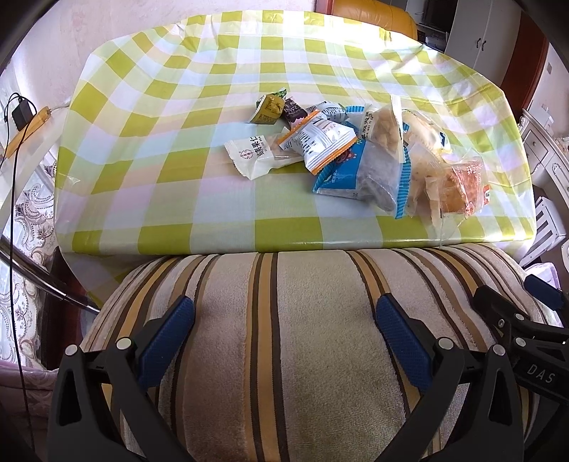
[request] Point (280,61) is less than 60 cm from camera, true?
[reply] Yes.
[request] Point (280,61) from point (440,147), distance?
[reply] ~40.8 cm
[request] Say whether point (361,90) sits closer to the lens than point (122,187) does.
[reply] No.
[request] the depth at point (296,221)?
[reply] Point (296,221) sits about 19.1 cm away.
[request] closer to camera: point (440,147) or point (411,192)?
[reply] Point (411,192) is nearer.
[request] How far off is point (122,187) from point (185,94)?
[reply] approx 24.0 cm
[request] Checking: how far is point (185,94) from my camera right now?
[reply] Roughly 32.1 cm from the viewpoint.
